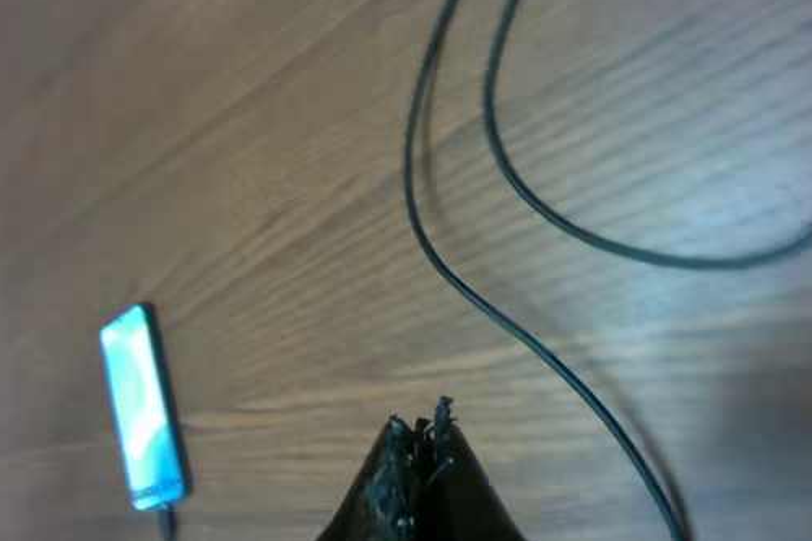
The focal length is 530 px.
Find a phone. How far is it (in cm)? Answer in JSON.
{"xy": [132, 346], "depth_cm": 43.5}
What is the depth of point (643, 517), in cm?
23.0
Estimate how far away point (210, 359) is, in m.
0.39
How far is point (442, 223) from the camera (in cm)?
29.0
